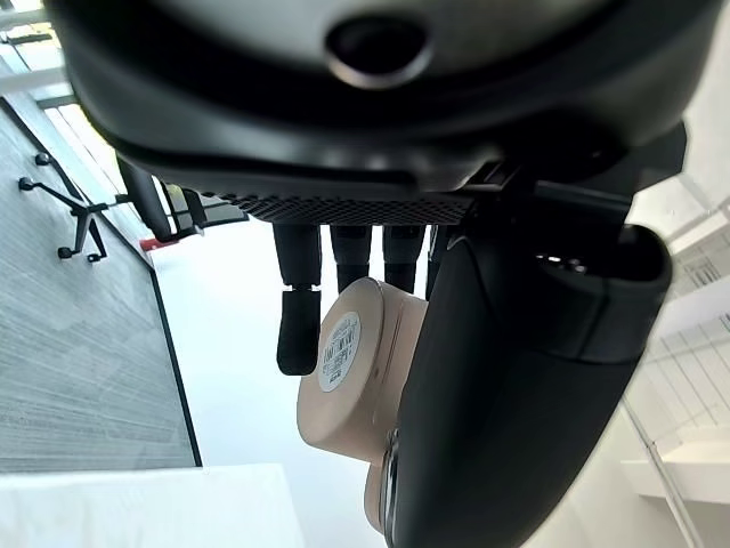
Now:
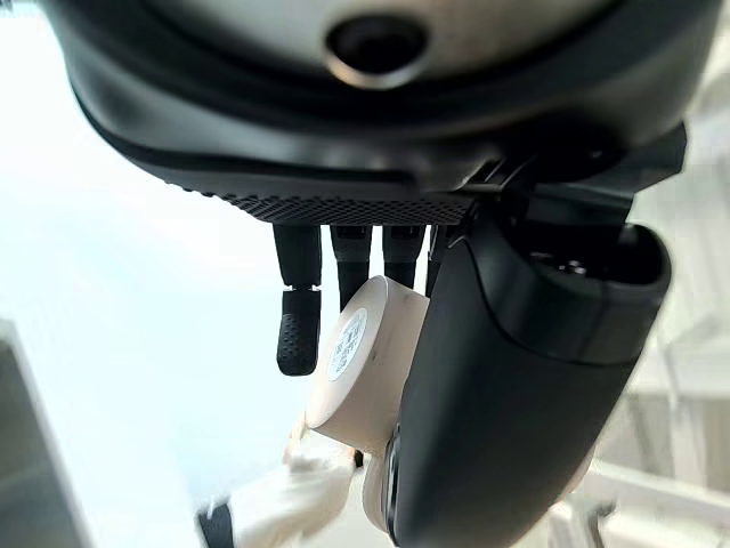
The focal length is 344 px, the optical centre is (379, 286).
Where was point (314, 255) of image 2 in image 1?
on the gripper
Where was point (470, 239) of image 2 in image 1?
on the gripper
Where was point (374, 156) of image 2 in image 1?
on the gripper
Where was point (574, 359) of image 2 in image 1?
on the gripper
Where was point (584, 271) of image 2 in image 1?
on the gripper
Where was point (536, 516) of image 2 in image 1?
on the gripper
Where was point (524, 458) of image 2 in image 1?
on the gripper
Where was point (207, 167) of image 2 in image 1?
on the gripper
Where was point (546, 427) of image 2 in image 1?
on the gripper
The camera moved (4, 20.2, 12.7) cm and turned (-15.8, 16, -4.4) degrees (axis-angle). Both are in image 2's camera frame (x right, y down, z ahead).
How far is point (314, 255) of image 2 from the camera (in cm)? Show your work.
Same point in image 1: it moves with the camera, so can't triangulate
Depth ~ 15.1 cm
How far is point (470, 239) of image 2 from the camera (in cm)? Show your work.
Same point in image 1: it moves with the camera, so can't triangulate
Depth ~ 6.5 cm
